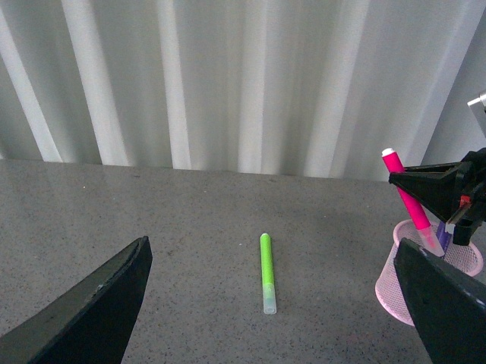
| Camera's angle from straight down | 59° |
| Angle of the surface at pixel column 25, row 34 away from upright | 2° |
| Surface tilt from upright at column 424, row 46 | 4° |
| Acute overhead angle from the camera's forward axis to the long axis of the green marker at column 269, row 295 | 1° |
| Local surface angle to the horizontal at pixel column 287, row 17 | 89° |
